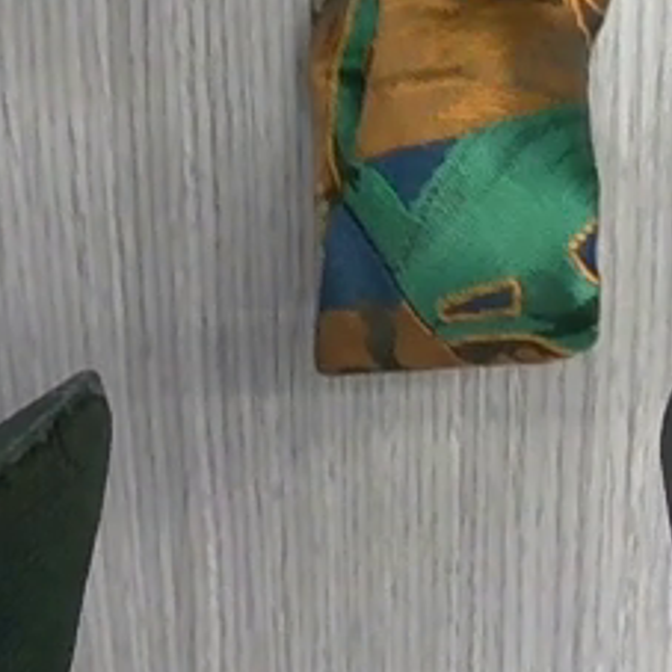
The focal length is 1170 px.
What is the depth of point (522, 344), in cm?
15.3
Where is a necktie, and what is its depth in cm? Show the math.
Location: (457, 167)
Endpoints: (312, 75), (587, 75)
Span in pixels = 587 - 312 = 275 px
Real span ≈ 3.7 cm
Distance from the camera = focal length * real span / span in pixels = 1170 * 3.7 / 275 = 15.7 cm
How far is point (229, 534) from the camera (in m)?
0.186
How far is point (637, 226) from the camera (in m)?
0.178
